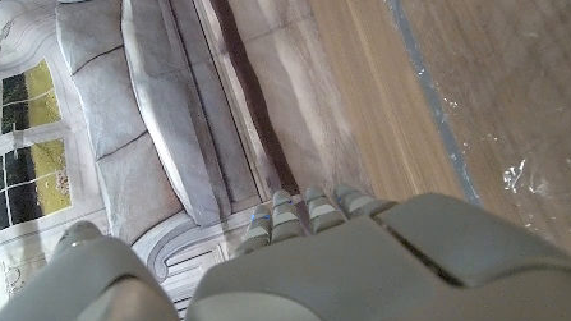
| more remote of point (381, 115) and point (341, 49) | point (341, 49) |
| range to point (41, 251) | 494 mm |
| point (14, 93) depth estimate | 565 mm |
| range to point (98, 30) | 573 mm |
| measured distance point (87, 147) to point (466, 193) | 647 mm |
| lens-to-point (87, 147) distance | 552 mm |
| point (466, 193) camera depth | 275 mm |
